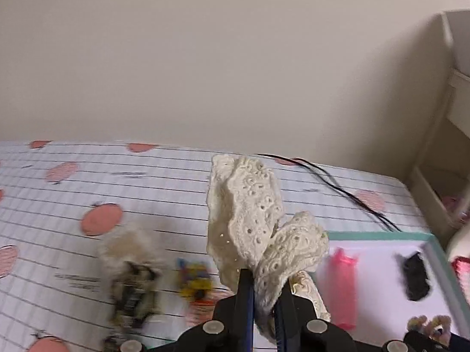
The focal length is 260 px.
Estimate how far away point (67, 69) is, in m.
0.415
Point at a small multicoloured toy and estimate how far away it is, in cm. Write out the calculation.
Position in the image: (195, 279)
Opposite edges: (194, 261), (197, 300)
Size in the image = √((197 − 194)² + (300 − 261)²) = 39 px
Physical size ≈ 4.1 cm
Depth = focal length × physical size / size in the image = 260 × 4.1 / 39 = 27.3 cm
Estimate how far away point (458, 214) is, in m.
0.415
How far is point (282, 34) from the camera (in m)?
0.409
